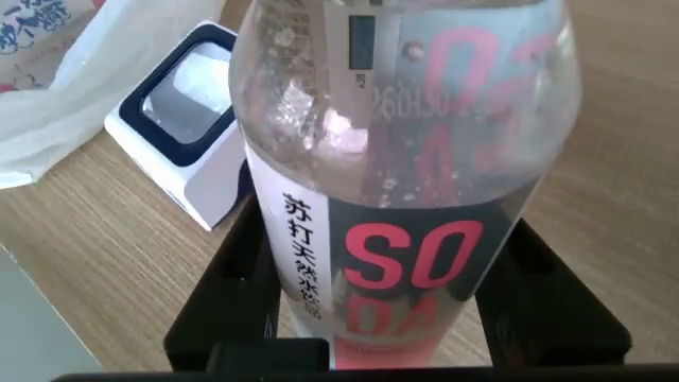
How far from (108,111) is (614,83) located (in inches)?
15.26

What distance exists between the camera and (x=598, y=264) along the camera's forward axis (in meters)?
0.190

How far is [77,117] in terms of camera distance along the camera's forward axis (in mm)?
272

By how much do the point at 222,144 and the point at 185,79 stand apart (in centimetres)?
6.3

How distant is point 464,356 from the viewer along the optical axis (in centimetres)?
18.0

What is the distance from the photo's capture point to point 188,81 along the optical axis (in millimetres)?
229

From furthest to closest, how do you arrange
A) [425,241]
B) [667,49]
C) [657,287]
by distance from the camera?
[667,49] → [657,287] → [425,241]

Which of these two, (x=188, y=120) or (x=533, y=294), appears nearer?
(x=533, y=294)

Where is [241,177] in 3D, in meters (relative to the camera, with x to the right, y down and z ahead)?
(-0.065, -0.008, 0.232)

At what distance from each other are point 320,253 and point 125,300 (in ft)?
0.695

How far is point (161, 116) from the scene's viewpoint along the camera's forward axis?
8.68 inches

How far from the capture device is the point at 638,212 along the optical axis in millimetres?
200

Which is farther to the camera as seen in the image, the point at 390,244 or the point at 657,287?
the point at 657,287

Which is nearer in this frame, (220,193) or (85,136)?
(220,193)

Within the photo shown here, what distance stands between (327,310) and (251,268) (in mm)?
21

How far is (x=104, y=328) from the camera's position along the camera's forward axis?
0.707 feet

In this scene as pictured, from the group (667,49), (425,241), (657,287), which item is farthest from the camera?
(667,49)

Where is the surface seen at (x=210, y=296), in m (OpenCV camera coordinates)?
(-0.028, 0.024, 0.077)

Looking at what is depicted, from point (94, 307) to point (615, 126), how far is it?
0.362 meters

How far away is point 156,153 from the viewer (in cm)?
20.7

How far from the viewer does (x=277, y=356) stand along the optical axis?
0.062 meters

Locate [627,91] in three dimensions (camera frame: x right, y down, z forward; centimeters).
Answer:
(19.9, -6.7, 23.6)

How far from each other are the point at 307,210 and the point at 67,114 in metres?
0.293
